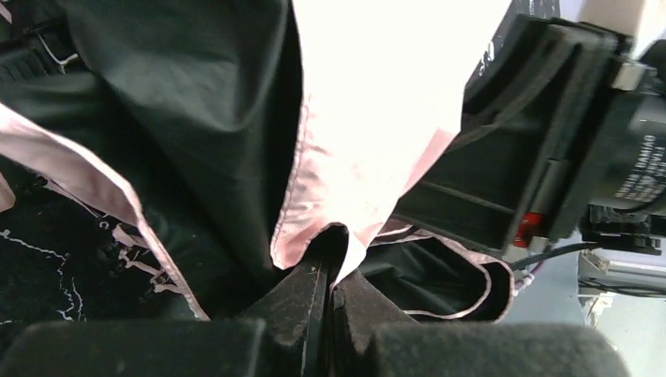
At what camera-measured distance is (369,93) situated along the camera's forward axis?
118 millimetres

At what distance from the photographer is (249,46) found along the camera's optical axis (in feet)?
0.347

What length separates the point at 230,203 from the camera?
0.115 metres

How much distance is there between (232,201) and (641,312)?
116.51 inches

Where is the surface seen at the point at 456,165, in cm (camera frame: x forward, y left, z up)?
(18.2, -5.5, 1.0)

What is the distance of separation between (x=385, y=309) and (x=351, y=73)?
6.4 cm

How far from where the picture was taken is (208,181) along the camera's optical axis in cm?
11.2

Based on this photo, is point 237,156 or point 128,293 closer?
point 237,156

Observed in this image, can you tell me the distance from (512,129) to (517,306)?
34.4cm

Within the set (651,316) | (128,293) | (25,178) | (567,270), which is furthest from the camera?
(651,316)

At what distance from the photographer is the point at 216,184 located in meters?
0.113

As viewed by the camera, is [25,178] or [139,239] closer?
[25,178]

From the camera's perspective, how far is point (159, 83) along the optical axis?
0.105 m

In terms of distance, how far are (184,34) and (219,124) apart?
0.080 feet

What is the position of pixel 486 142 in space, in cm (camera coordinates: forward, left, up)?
(17.3, -6.5, 2.0)

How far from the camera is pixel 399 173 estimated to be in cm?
13.9

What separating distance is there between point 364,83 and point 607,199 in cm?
13.7

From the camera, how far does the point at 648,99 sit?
168mm

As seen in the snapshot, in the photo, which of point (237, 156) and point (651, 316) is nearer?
point (237, 156)

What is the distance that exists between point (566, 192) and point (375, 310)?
0.126 metres

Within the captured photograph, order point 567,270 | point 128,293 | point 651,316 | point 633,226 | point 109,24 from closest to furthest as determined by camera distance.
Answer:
point 109,24 → point 128,293 → point 633,226 → point 567,270 → point 651,316

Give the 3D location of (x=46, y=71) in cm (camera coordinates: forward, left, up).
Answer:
(13.0, 9.1, 3.7)

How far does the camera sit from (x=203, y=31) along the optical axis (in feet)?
0.347
